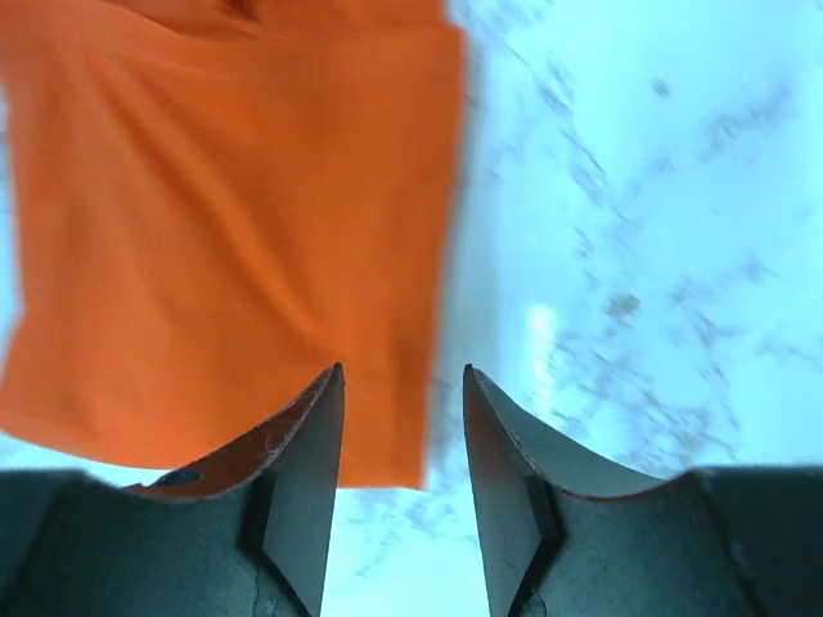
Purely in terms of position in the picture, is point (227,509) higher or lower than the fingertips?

Lower.

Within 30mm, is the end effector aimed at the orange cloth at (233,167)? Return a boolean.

False

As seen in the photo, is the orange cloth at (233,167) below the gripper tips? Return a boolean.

False.

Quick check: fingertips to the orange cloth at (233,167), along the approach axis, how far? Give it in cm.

9.0cm.

